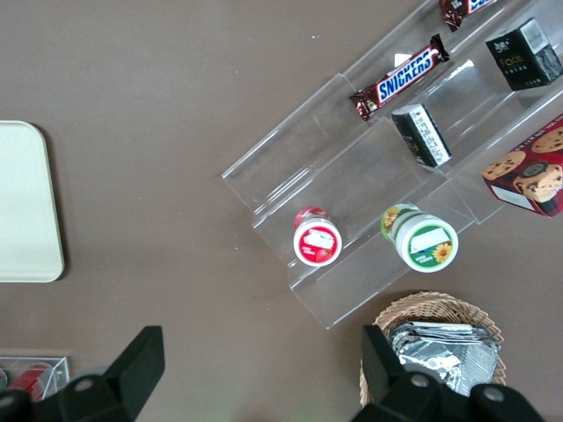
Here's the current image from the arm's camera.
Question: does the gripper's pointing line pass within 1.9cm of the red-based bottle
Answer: No

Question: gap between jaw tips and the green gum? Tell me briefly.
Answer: Estimated at 21.8cm.

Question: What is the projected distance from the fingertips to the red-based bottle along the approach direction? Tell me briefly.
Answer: Estimated 23.1cm.

